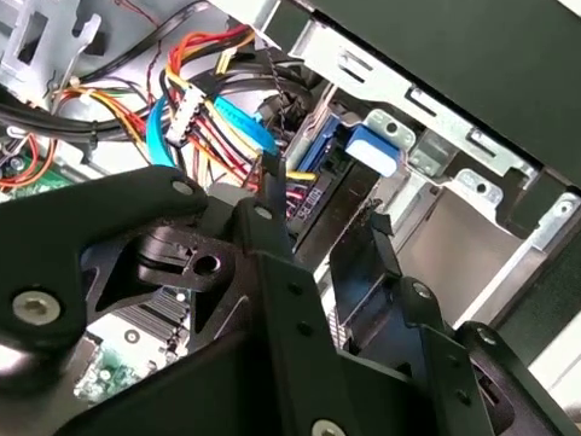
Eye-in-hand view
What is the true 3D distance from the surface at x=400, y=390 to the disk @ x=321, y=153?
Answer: approx 3.8 in
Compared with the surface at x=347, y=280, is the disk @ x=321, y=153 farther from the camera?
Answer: yes
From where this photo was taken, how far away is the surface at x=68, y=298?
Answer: It's 2.7 in away.
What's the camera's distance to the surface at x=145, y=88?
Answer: It's about 11.8 in away.
